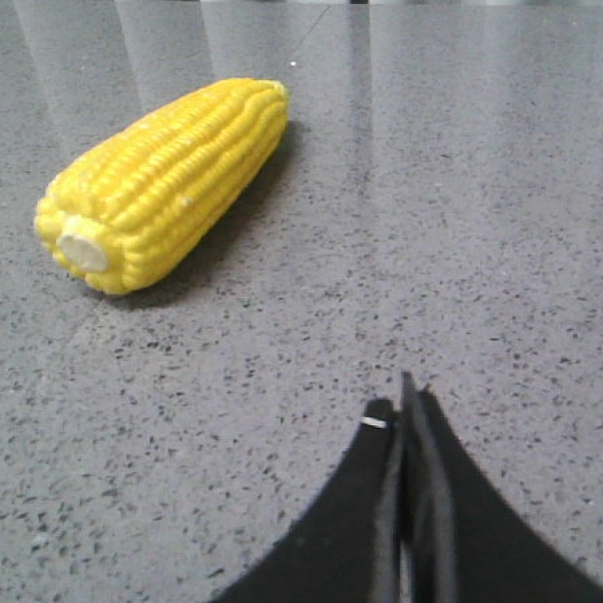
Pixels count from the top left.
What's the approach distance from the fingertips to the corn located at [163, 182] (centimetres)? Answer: Still 13.1 centimetres.
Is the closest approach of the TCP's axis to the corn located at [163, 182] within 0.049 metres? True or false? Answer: False.
